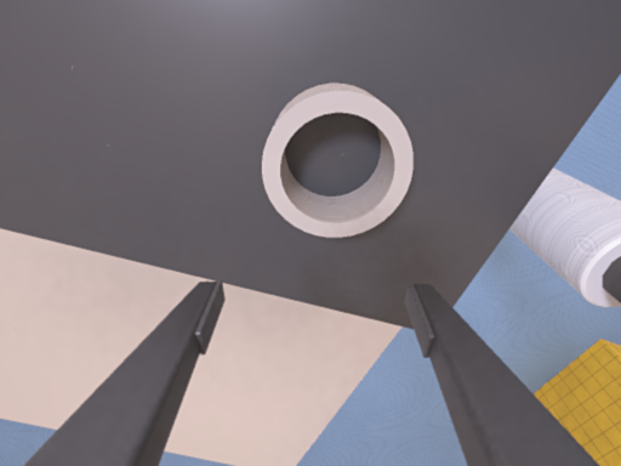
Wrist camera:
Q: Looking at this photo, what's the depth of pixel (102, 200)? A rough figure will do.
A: 28 centimeters
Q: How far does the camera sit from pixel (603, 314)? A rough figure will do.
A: 128 centimeters
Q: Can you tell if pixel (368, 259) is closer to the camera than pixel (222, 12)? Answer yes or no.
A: no
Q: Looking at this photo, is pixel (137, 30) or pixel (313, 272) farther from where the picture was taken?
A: pixel (313, 272)
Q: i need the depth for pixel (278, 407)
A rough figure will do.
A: 43 centimeters
